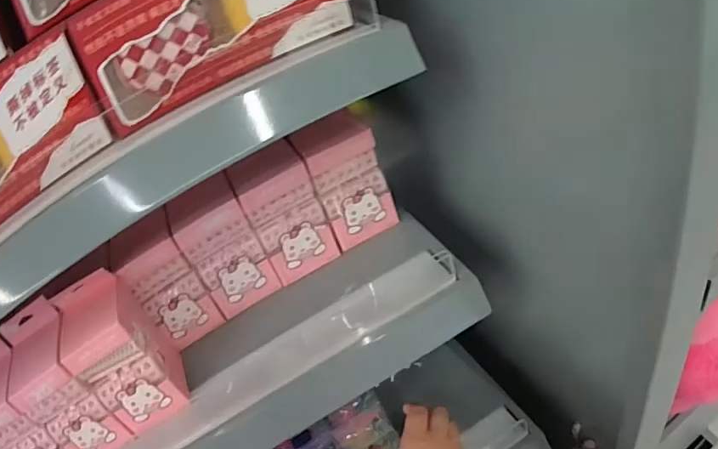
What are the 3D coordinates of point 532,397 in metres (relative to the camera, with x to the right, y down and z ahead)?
(0.252, 0.253, 0.708)

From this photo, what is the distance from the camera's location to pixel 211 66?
0.360 metres

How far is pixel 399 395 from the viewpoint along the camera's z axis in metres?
0.754

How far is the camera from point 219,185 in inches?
21.20

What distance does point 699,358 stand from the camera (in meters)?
0.418

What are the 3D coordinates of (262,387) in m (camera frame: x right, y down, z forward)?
(-0.094, 0.148, 0.466)

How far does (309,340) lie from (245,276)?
0.104 m

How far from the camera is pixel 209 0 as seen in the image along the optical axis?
341 mm

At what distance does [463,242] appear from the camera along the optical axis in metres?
0.657

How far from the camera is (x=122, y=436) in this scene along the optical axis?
1.485 ft

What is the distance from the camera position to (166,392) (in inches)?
18.19

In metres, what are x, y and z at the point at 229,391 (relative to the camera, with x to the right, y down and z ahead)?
(-0.128, 0.153, 0.469)

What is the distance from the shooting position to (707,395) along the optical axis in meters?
0.420
